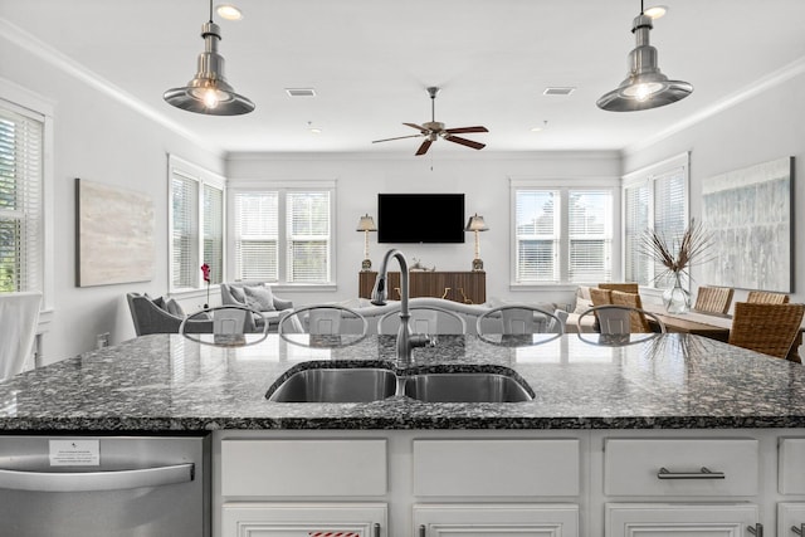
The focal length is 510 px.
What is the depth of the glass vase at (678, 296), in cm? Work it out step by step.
Opposite edges: (676, 273), (676, 314)
Actual span ≈ 33.7 cm
Span in the image = 314 - 273 = 41 px
Depth = focal length · actual span / span in the image = 510 · 33.7 / 41 = 419.2 cm
